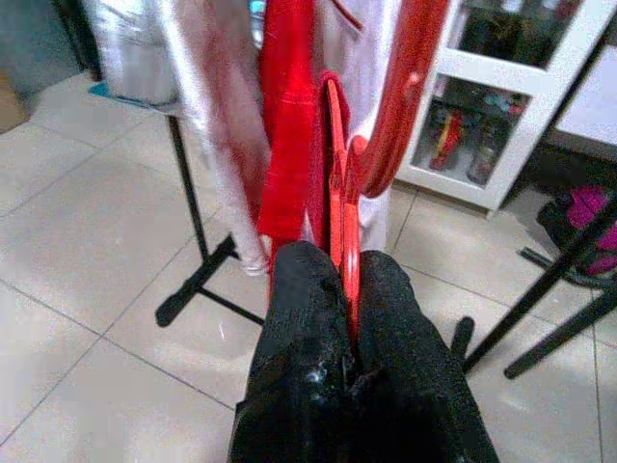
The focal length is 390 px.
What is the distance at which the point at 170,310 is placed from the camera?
935 mm

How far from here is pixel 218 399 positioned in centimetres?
82.4

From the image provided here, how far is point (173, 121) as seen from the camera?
66.9cm

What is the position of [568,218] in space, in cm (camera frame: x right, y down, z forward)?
(75.3, -2.9, 111.0)

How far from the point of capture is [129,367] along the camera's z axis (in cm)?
86.2

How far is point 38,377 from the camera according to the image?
0.845m

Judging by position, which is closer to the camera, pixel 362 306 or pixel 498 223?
pixel 362 306

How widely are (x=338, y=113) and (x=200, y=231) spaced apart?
2.733 ft

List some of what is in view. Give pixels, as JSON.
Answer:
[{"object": "red hanger", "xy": [394, 107]}]

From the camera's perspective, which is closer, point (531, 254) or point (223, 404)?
point (223, 404)

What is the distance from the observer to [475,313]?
102.0cm

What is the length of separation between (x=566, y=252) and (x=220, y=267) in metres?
0.775

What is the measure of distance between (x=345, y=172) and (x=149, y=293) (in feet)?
3.235

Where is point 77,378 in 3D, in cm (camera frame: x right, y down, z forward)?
(-48.8, 32.3, 84.4)

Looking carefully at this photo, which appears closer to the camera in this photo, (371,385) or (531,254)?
(371,385)

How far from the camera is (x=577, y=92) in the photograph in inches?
35.44

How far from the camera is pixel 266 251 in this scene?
0.539 m

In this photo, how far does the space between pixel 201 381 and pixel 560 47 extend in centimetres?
106.7
